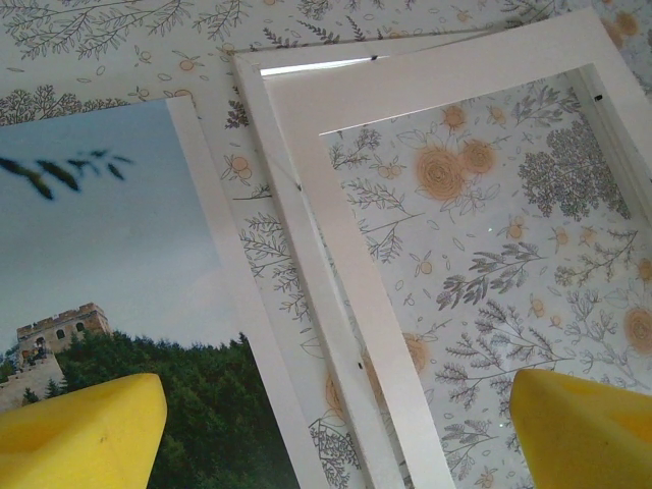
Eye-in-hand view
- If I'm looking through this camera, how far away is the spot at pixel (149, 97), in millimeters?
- 261 mm.
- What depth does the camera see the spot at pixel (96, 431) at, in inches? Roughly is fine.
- 3 in.
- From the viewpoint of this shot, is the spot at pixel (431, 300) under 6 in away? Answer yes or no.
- No.
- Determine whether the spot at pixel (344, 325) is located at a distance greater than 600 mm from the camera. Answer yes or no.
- No.
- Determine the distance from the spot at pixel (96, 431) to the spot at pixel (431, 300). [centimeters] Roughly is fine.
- 24 cm.
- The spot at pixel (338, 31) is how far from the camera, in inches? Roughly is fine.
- 12 in.
